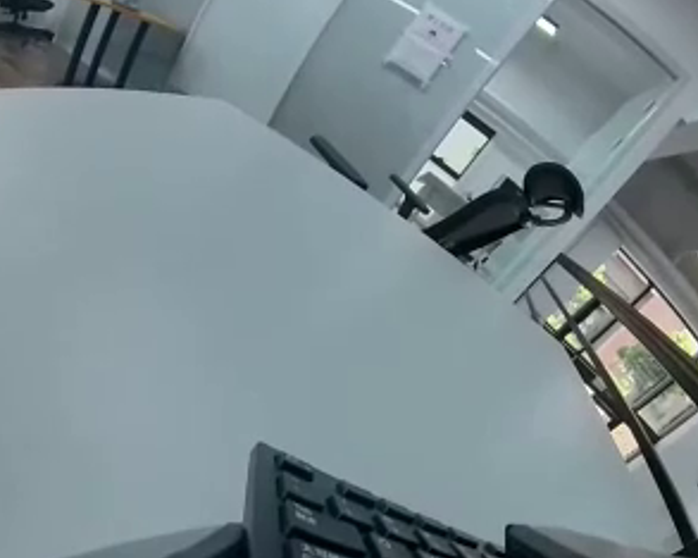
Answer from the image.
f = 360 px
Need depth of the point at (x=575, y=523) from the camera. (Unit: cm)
~23.3 centimeters.
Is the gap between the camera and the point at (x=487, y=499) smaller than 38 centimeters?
Yes.
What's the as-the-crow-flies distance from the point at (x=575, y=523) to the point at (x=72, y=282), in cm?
~41.7 centimeters.
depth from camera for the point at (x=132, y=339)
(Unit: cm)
~17.1 centimeters.
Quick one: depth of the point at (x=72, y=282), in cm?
~17.9 centimeters.
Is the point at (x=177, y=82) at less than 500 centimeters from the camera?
Yes.
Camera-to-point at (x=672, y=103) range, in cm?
~161.2 centimeters.
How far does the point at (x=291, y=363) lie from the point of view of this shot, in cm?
~22.2 centimeters.
